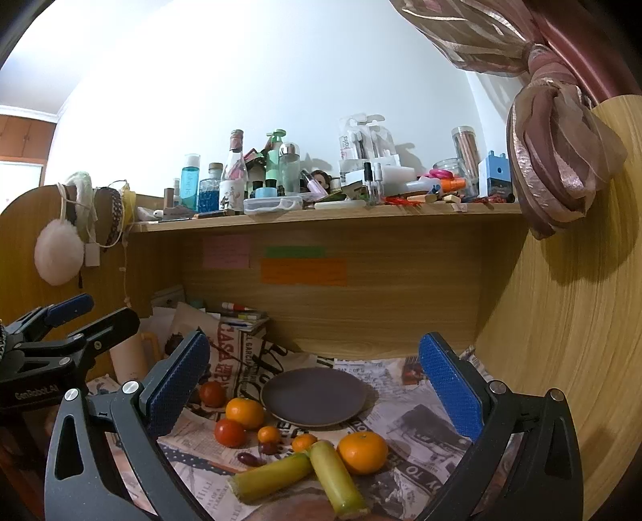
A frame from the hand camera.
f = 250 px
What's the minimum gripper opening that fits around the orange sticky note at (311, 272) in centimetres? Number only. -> 5.9
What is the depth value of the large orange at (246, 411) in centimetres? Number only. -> 31.5
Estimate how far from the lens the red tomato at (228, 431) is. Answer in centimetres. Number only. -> 27.4
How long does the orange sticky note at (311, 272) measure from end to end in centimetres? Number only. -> 20.1
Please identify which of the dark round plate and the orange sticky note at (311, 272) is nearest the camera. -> dark round plate
